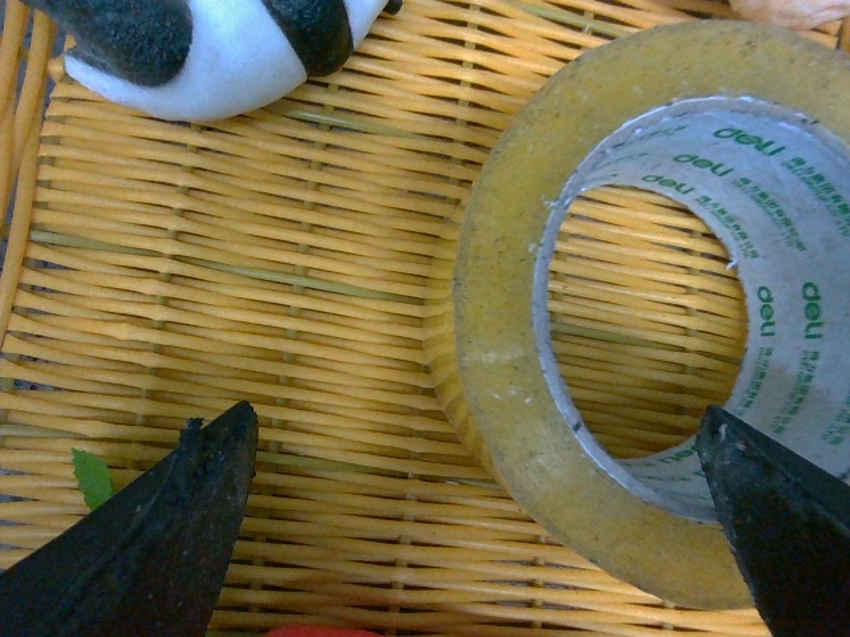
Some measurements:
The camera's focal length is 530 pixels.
sideways + vertical offset from gripper axis to the tape
Report lengths in metres.
right 0.05 m, then up 0.05 m
Compute the lateral displacement of the yellow woven tray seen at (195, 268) from the center of the fingertips. Report lengths in metres.
left 0.07 m
